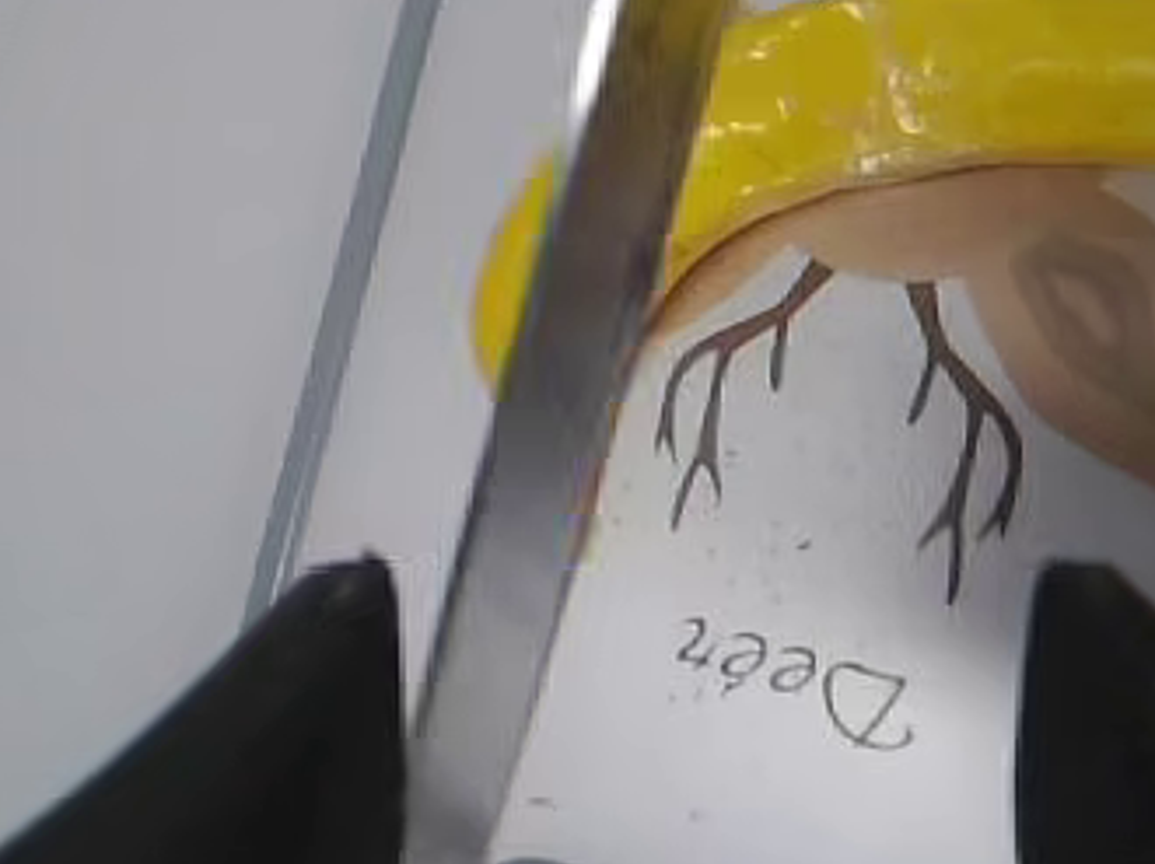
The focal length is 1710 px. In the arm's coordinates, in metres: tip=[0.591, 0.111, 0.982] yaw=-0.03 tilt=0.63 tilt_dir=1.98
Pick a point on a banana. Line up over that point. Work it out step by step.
Banana: pixel (880, 82)
Spot straight below the gripper: (1016, 648)
Gap right in the image ≈ -0.017 m
Gap up in the image ≈ 0.096 m
Image right, in the arm's axes = (cos(yaw), sin(yaw)) = (cos(-0.03), sin(-0.03)) = (1.000, -0.030)
Image up, in the arm's axes = (-sin(yaw), cos(yaw)) = (0.030, 1.000)
Move = gap right × image right + gap up × image up = -0.017 × (1.000, -0.030) + 0.096 × (0.030, 1.000) = (-0.014, 0.097) m
New position = tip + move = (0.591, 0.111) + (-0.014, 0.097) = (0.577, 0.208) m
Length of the move = √((-0.014)² + 0.097²) = 0.098 m
Lined up before the move (within 0.02 m)? 0.098 ≥ 0.02, so no
